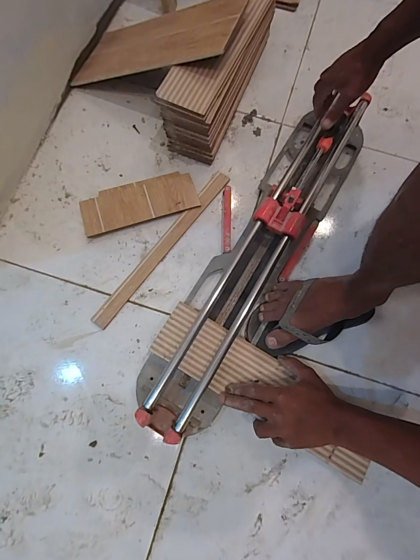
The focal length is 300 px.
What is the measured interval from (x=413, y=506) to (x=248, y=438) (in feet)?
0.941

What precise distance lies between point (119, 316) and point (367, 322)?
464 millimetres

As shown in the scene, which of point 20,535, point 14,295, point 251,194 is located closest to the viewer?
point 20,535

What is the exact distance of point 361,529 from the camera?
0.483 m

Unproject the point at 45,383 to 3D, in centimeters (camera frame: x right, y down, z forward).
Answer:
(-28.4, 17.9, 52.4)

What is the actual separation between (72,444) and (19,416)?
10.3cm

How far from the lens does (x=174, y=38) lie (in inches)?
23.64

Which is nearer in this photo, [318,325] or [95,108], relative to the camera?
[318,325]

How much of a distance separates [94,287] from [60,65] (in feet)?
1.636

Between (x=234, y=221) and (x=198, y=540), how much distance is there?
21.71 inches

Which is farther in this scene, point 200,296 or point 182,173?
point 182,173

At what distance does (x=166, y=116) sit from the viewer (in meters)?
0.577

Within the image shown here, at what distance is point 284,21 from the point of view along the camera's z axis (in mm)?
788

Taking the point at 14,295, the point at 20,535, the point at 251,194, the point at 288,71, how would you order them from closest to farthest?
the point at 20,535 → the point at 14,295 → the point at 251,194 → the point at 288,71

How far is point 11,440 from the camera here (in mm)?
500

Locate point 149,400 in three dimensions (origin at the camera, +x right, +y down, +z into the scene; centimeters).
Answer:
(-8.9, 17.8, 44.9)

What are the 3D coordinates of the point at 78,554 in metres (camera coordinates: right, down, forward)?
(-0.199, 0.415, 0.458)

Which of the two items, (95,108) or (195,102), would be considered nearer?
(195,102)

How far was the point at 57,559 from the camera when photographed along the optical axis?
17.91 inches

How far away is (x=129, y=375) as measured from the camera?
1.750ft

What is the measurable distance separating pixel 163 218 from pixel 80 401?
0.370 metres

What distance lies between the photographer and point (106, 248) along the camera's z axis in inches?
23.67

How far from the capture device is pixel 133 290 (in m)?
0.574
